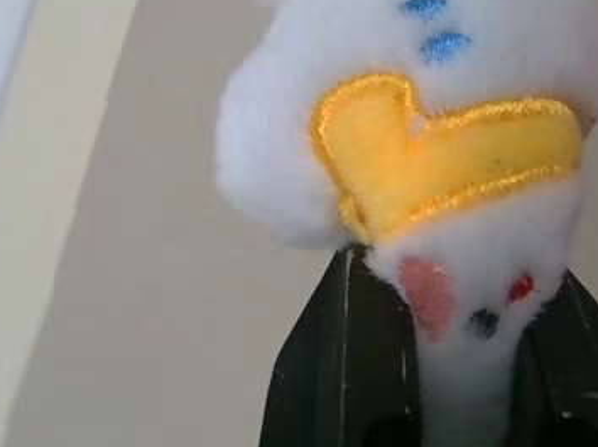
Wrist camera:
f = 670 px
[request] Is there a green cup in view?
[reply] No, there isn't a green cup in view.
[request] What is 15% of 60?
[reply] It's 9.
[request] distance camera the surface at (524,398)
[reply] Around 2.6 inches
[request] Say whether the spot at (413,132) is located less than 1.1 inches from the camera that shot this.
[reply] No
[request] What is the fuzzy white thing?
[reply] It looks like a plush toy with embroidered details.
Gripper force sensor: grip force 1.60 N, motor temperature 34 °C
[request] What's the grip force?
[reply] The grip force is 1.60 N.
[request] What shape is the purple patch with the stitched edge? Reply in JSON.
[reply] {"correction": "the patch with the stitched edge is yellow, not purple", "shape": "bent, with a rounded lobe at one end"}
